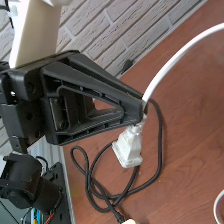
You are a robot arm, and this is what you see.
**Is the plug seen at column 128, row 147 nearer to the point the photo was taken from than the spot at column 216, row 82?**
Yes

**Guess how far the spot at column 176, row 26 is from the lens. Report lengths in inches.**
About 22.7 in.

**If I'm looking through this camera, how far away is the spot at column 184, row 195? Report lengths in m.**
0.308 m.

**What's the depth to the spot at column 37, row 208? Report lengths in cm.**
Depth: 42.1 cm.

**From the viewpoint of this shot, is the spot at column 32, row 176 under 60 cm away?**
Yes

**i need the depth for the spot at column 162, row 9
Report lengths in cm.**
Its depth is about 61.7 cm.

